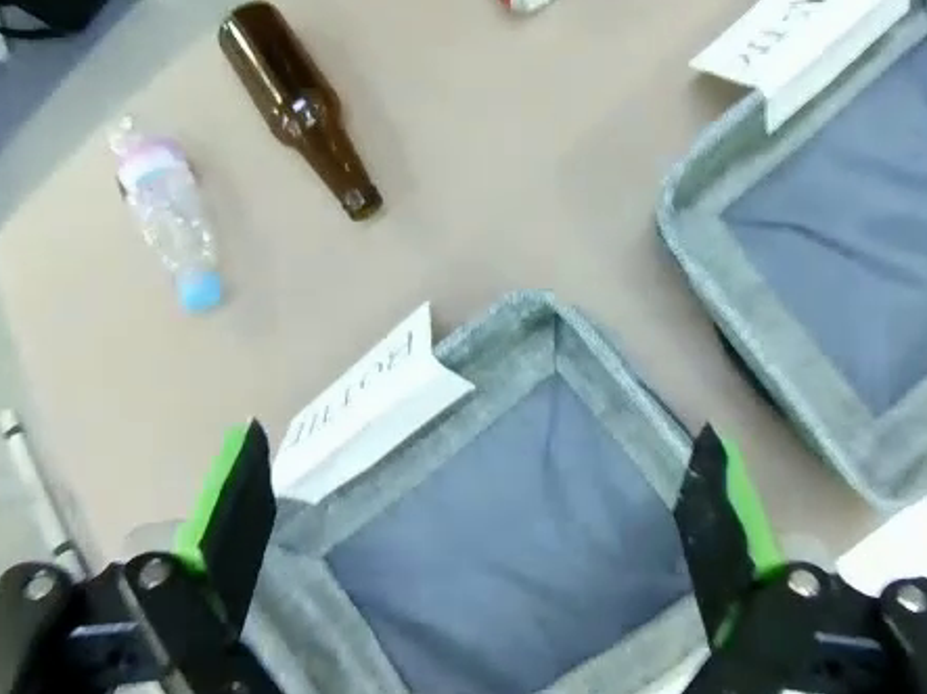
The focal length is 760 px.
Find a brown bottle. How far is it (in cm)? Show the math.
Pixel: (268, 57)
Endpoints: (272, 133), (333, 92)
Size in pixels = sqrt((333 - 272)**2 + (133 - 92)**2) = 73 px
True size ~ 4.9 cm
Distance = focal length * true size / size in pixels = 760 * 4.9 / 73 = 51.0 cm
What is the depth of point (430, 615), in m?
0.427
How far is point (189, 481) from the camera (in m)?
0.499
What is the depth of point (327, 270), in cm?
50.7
